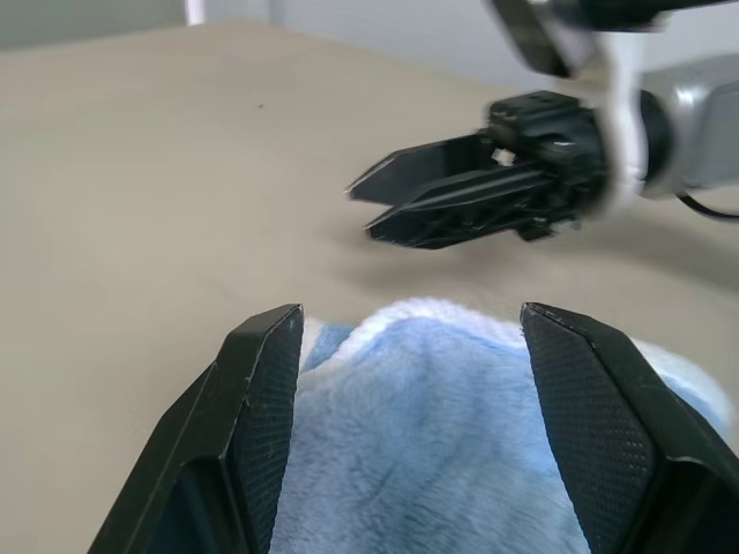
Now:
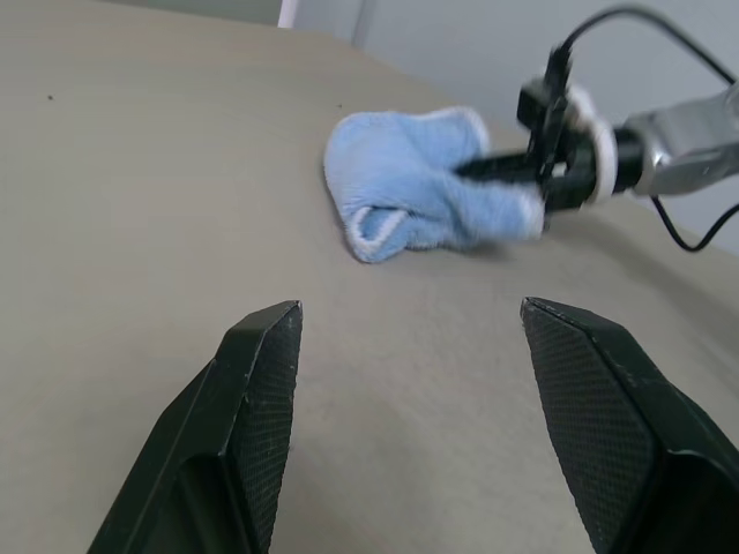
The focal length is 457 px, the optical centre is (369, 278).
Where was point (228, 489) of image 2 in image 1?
on the gripper
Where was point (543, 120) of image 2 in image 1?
moved
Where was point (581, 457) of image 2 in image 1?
on the gripper
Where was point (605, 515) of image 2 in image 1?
on the gripper
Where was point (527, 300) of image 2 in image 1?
on the gripper
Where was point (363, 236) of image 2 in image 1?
hidden
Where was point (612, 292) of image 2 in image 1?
[623, 258]
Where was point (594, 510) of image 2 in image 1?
on the gripper
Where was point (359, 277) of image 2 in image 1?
hidden
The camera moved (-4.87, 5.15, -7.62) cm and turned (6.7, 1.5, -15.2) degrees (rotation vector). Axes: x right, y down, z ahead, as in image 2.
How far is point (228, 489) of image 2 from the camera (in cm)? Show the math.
In image 1: it moves with the camera, so can't triangulate
Depth ≈ 6.1 cm
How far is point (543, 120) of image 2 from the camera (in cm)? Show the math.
In image 1: it moved, so can't triangulate
Depth ≈ 29.6 cm
